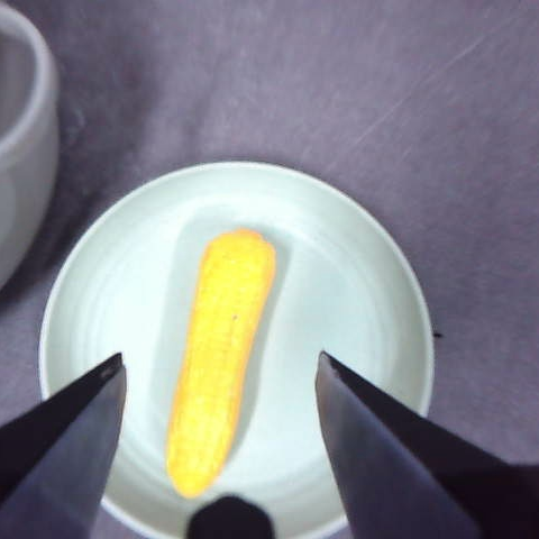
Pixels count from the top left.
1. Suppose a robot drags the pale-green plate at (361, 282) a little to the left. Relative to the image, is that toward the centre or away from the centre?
toward the centre
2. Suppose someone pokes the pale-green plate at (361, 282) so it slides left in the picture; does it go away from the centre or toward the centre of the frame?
toward the centre
